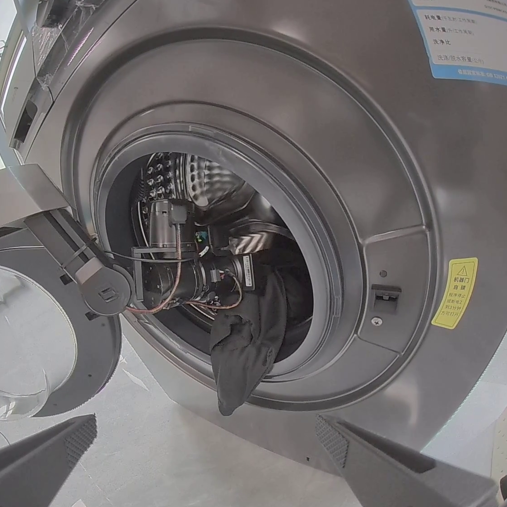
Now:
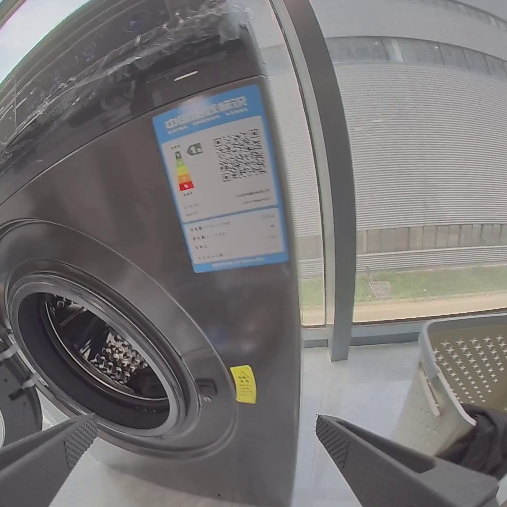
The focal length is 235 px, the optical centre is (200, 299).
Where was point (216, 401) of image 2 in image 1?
[389, 326]
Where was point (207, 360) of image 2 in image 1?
[407, 250]
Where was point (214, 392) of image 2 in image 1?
[391, 310]
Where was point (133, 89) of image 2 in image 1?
out of view
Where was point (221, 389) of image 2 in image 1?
[407, 305]
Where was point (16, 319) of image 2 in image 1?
[103, 213]
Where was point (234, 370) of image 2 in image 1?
[452, 266]
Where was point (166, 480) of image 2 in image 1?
[249, 431]
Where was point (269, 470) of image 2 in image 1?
[397, 438]
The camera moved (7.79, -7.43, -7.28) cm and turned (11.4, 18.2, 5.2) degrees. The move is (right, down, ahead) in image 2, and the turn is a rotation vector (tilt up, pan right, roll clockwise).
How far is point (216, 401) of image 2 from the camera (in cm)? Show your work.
Match in image 1: (389, 326)
Lens distortion: too large to triangulate
Depth by eye ≈ 25.6 cm
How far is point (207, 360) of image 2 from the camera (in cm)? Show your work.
Match in image 1: (407, 250)
Lens distortion: too large to triangulate
Depth by eye ≈ 22.3 cm
